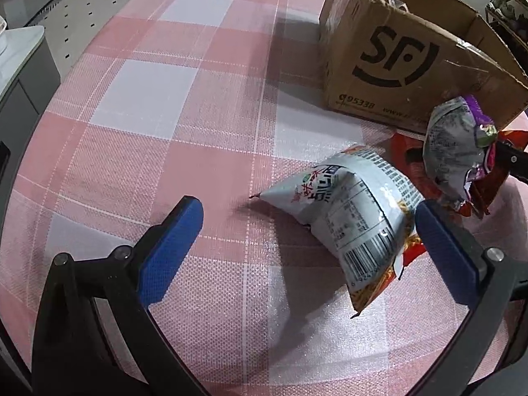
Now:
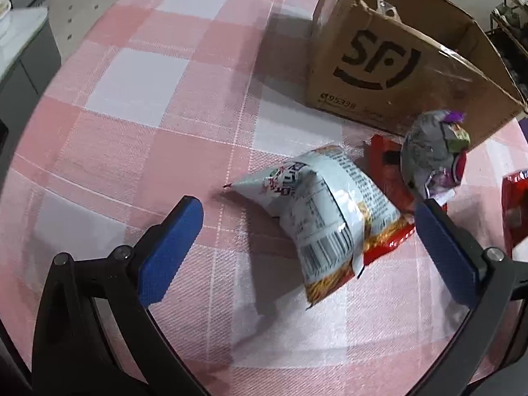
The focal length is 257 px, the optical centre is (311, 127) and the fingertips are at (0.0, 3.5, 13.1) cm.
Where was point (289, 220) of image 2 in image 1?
[325, 227]
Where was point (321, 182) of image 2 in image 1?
[359, 184]
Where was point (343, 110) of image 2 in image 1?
[362, 110]
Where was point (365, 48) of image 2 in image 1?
[384, 44]
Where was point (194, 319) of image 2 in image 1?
[228, 338]
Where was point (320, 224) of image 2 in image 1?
[363, 227]
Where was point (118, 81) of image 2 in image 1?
[124, 94]
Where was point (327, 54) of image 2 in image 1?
[345, 53]
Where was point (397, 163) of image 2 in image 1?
[421, 161]
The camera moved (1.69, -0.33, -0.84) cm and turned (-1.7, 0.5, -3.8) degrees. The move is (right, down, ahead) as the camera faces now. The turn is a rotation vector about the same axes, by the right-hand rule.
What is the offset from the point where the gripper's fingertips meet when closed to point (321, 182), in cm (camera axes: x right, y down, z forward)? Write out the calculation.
In image 1: (359, 184)
Lens distortion: small
Corrected for the turn = (359, 184) rotated by (1.7, -0.5, 3.8) degrees = (353, 179)
Shift in x = 353 - 321 = 32 px
Pixels from centre = 353 - 311 = 42 px
Depth = (focal length * move right - pixels from centre * move ahead) / shift = (257 * 1.69 - 42 * (-0.84)) / 32 = (434.33 - (-35.28)) / 32 = 469.61 / 32 = 14.7 cm
Right of the camera = (x - centre x) * depth / focal length = (321 - 311) * 14.7 / 257 = 0.6 cm
Down from the camera = (y - centre y) * depth / focal length = (182 - 127) * 14.7 / 257 = 3.1 cm
Offset = (right, down, depth) - fingertips = (0.6, 3.1, 14.7) - (0.0, 3.5, 13.1) = (0.6, -0.4, 1.6) cm
Between the fingers? no
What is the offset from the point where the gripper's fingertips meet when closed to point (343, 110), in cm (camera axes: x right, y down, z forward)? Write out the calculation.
In image 1: (362, 110)
Lens distortion: small
Corrected for the turn = (362, 110) rotated by (1.7, -0.5, 3.8) degrees = (361, 106)
Shift in x = 361 - 343 = 18 px
Pixels from centre = 361 - 311 = 50 px
Depth = (focal length * move right - pixels from centre * move ahead) / shift = (257 * 1.69 - 50 * (-0.84)) / 18 = (434.33 - (-42)) / 18 = 476.33 / 18 = 26.5 cm
Right of the camera = (x - centre x) * depth / focal length = (343 - 311) * 26.5 / 257 = 3.3 cm
Down from the camera = (y - centre y) * depth / focal length = (110 - 127) * 26.5 / 257 = -1.8 cm
Offset = (right, down, depth) - fingertips = (3.3, -1.8, 26.5) - (0.0, 3.5, 13.1) = (3.3, -5.3, 13.4) cm
Between the fingers? no
